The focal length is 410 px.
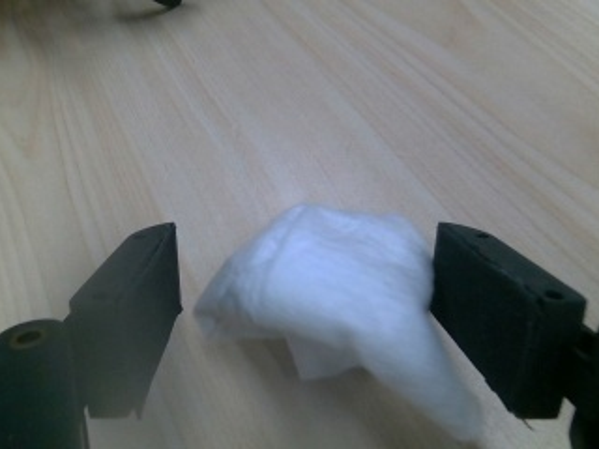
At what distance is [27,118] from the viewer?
0.168 meters

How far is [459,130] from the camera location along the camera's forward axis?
0.152 meters

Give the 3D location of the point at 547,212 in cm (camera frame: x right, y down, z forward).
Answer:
(7.9, -0.4, 13.5)

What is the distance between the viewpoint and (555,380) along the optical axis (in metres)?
0.071

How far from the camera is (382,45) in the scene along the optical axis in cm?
17.4

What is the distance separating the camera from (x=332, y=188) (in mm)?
144

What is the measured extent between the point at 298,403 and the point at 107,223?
0.296 feet

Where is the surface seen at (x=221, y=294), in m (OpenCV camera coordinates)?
(-0.018, 0.016, 0.094)

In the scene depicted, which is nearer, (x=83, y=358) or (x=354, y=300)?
(x=83, y=358)

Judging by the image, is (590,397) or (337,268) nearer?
(590,397)

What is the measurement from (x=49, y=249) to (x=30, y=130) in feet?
0.202

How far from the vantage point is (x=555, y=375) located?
0.071m

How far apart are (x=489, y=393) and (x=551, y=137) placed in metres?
0.094

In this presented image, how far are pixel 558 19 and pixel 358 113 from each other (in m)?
0.094

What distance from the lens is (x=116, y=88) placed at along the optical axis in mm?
173

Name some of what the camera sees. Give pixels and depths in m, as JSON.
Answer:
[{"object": "crumpled white tissue", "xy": [341, 281], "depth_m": 0.089}]

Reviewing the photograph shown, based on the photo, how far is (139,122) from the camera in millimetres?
163
